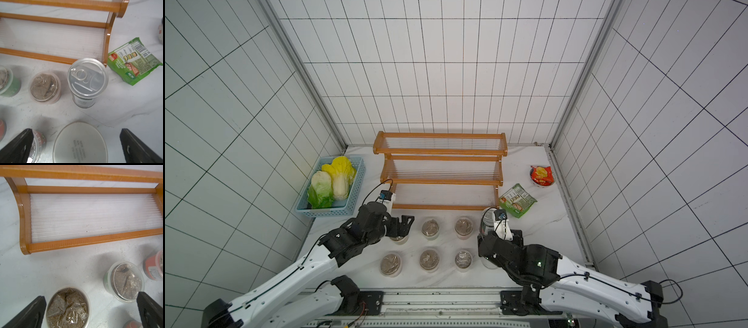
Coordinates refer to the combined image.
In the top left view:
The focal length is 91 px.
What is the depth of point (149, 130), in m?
0.23
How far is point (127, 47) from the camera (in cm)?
31.9
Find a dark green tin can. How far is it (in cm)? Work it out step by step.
Location: (87, 78)
Opposite edges: (69, 87), (108, 76)
Size in the image = √((108 − 69)² + (87 − 76)²) = 41 px
Real size ≈ 7.0 cm
Distance = focal length × real size / size in the image = 91 × 7.0 / 41 = 15.5 cm
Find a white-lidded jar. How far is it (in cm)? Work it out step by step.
Location: (80, 143)
Opposite edges: (54, 141), (104, 141)
Size in the image = 104 − 54 = 50 px
Real size ≈ 7.6 cm
Distance = focal length × real size / size in the image = 91 × 7.6 / 50 = 13.8 cm
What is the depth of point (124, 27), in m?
0.37
